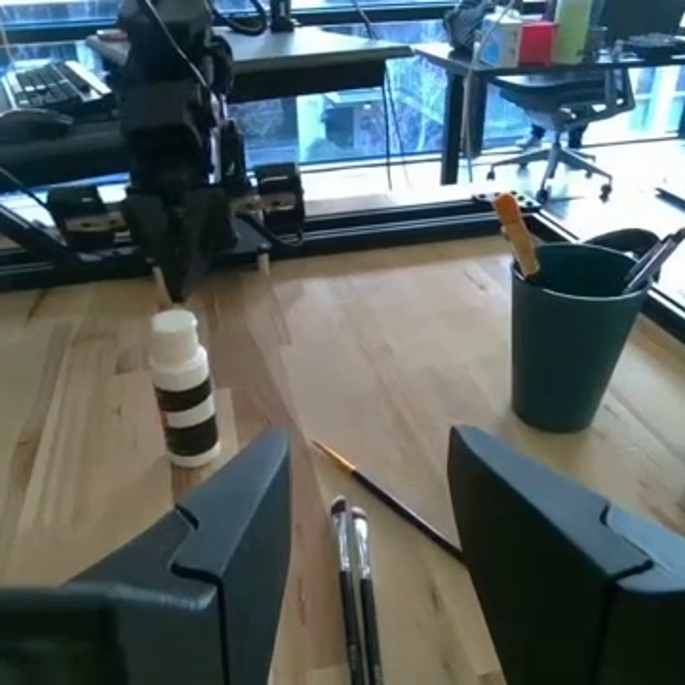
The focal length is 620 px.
- If the dark cup is tapped gently on its right side as the camera sees it, so it shifts a bit, are the white-capped bottle located at (177, 352) and the dark cup further apart or closer together afterwards?
- closer together
- To slide the white-capped bottle located at (177, 352) toward the dark cup, which way do I push it, left or right, from the camera's view?
- right
